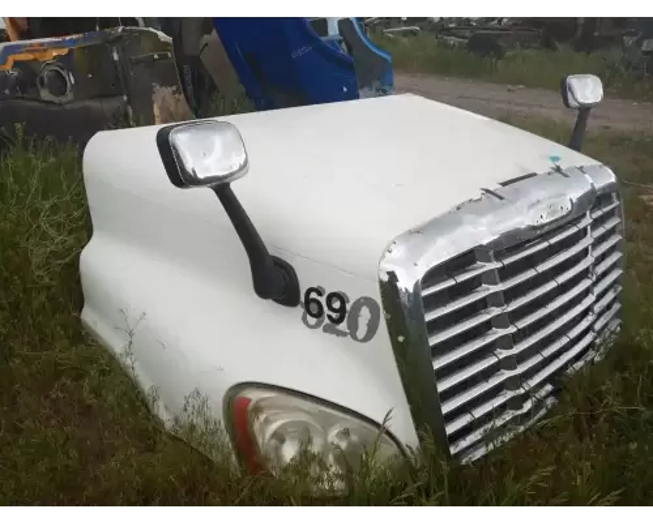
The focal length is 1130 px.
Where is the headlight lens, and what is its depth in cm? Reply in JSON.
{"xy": [302, 431], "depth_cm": 387.6}
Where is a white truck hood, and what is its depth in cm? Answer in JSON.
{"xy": [331, 172], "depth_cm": 426.0}
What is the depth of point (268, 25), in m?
4.987
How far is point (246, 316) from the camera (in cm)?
408.4
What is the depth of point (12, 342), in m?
4.636
